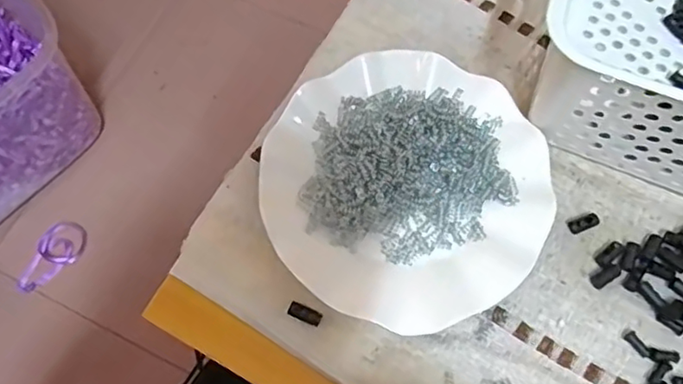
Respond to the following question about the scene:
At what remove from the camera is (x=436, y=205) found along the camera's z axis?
38.6cm

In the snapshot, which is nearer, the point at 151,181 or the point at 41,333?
the point at 41,333

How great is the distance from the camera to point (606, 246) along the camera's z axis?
38.4 cm

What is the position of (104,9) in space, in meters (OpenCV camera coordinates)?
(-0.407, -0.312, 1.014)

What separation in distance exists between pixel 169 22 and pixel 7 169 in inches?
14.19

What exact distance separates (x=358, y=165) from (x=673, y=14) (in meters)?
0.269

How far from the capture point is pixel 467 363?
0.356 metres

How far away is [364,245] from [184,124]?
0.666 m

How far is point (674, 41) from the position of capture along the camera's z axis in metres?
0.436

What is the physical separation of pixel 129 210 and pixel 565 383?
745 millimetres

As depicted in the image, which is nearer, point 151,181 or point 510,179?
point 510,179

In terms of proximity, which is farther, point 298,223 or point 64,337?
point 64,337

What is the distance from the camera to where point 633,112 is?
0.332m

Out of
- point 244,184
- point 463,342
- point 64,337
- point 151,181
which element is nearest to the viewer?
point 463,342

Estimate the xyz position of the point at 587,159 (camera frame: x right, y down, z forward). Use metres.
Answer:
(0.163, -0.022, 0.393)

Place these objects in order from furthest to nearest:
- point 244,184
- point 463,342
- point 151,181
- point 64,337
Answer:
1. point 151,181
2. point 64,337
3. point 244,184
4. point 463,342

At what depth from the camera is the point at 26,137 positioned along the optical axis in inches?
33.09

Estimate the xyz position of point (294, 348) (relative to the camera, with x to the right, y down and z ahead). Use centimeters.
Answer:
(-2.9, 9.7, 36.6)

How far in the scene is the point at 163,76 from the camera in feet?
3.240

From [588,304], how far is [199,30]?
820 mm

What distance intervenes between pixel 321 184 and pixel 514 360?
16.2 cm

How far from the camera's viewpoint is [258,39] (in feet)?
3.229

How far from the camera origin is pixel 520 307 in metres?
0.372
